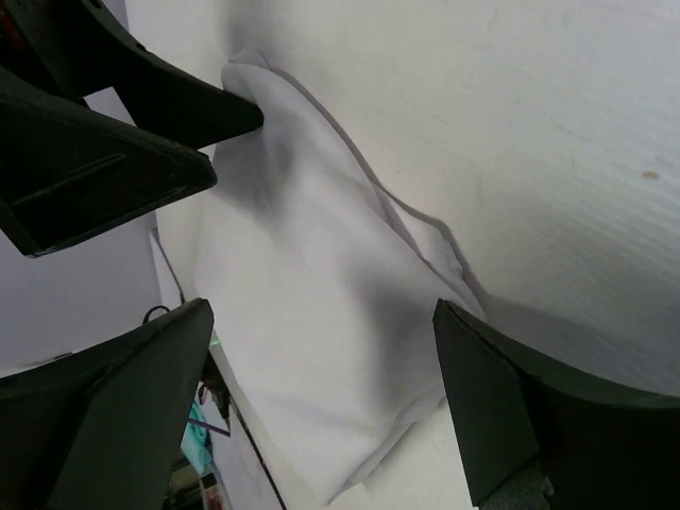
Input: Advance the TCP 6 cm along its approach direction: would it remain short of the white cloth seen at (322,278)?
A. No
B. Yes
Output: A.
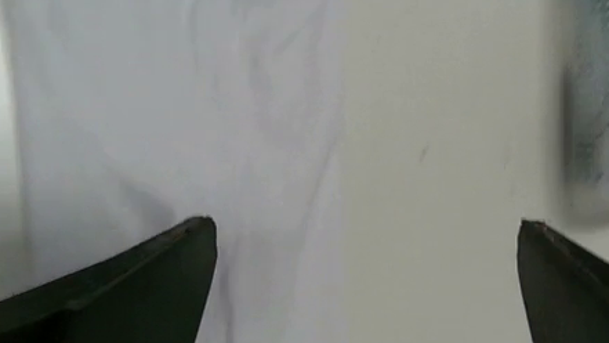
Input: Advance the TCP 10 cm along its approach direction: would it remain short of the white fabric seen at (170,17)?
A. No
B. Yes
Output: B.
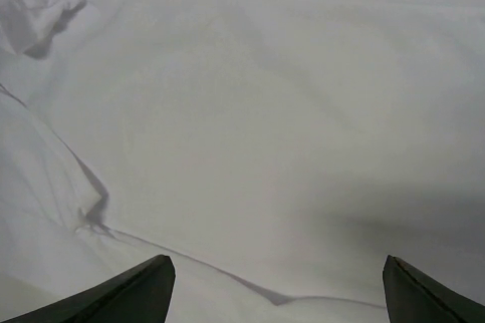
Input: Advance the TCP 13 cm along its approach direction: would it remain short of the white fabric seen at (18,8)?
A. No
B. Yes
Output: B.
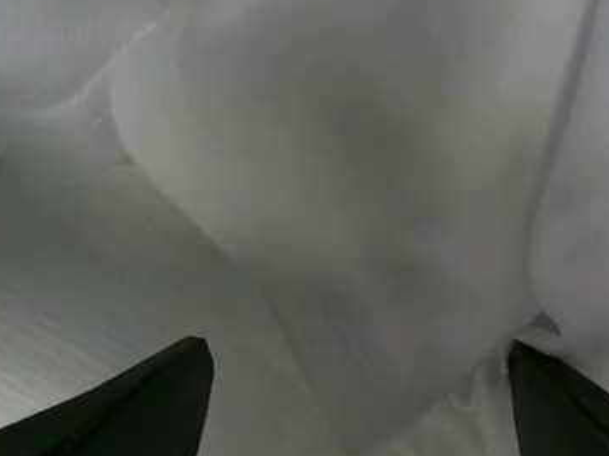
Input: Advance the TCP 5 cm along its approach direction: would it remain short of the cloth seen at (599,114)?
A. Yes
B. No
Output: B.
